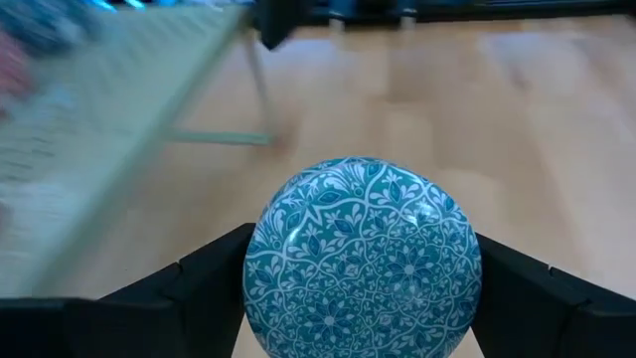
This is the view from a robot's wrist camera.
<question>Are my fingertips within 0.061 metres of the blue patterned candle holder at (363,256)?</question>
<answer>yep</answer>
